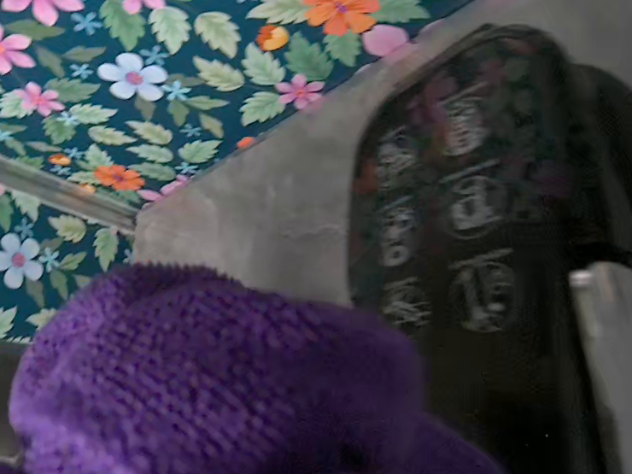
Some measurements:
The estimated depth of point x=438, y=122 from the camera is 0.25 m.
In the comparison between point x=416, y=260 and point x=172, y=196, the closer to the camera is point x=416, y=260.
The camera is separated from point x=291, y=167 by 0.73 m.
Point x=65, y=262 sits deeper in the scene than point x=176, y=38, by 0.31 m.
Measured from the camera, point x=231, y=178 is 0.83 m away.
The Euclidean distance from point x=438, y=122 to point x=65, y=262 measures 0.86 m.
